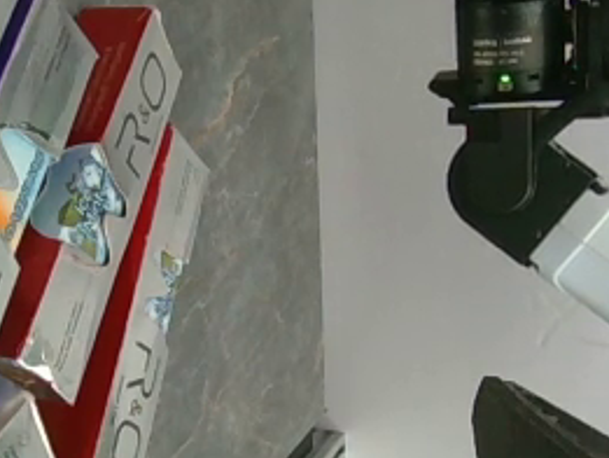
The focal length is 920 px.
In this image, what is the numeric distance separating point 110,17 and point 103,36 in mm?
12

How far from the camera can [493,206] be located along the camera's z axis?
0.484 meters

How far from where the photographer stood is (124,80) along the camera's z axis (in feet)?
1.351

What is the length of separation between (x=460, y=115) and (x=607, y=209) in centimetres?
8.8

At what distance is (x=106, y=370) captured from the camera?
0.404 metres

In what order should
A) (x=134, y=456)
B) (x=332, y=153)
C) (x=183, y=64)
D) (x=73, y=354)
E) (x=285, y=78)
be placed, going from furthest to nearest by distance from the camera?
(x=332, y=153) > (x=285, y=78) > (x=183, y=64) > (x=134, y=456) > (x=73, y=354)

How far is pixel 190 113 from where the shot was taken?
564mm

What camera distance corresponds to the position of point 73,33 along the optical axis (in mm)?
370

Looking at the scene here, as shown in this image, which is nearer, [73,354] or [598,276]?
[73,354]

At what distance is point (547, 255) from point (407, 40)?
341 millimetres

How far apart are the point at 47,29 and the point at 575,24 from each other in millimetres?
271

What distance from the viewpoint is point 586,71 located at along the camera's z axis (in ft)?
1.572

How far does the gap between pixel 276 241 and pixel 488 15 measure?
288 mm

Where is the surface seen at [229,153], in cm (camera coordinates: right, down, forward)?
(-5.2, -5.1, 62.5)

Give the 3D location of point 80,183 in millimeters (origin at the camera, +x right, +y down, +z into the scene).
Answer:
(-95, -19, 384)

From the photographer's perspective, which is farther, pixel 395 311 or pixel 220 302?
pixel 395 311

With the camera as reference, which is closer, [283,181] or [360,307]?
[283,181]

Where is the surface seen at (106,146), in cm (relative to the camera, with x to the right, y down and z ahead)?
(-8.7, -3.6, 39.8)

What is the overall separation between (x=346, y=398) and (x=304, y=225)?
0.624 ft

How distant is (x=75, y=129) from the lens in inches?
15.68

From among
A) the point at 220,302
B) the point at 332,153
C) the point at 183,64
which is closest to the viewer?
the point at 183,64

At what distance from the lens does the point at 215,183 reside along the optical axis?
60.5cm

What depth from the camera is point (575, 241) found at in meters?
0.482
